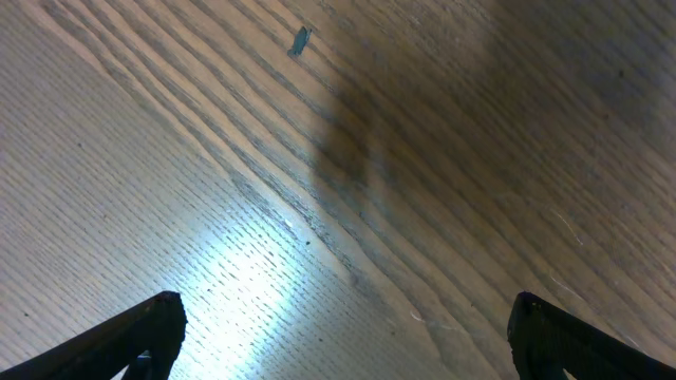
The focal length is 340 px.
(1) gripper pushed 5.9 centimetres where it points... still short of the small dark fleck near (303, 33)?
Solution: yep
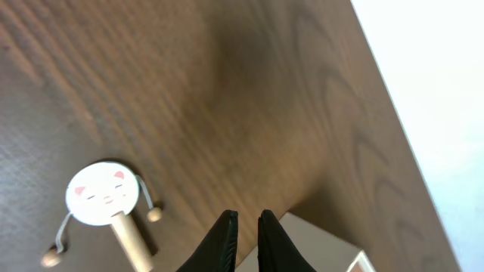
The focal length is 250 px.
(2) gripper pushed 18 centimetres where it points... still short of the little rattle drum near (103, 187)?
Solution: nope
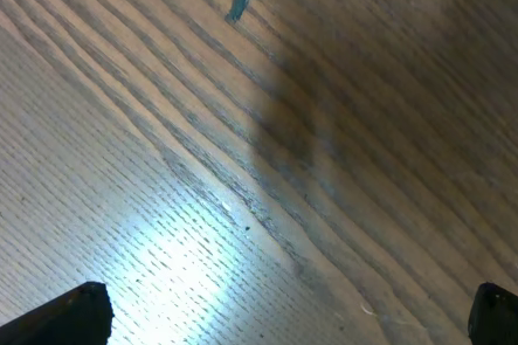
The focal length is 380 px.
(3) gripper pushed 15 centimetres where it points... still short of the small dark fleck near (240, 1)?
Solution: nope
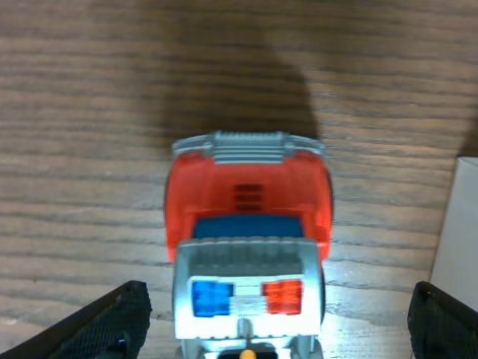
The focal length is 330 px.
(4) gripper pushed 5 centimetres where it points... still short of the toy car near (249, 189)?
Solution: nope
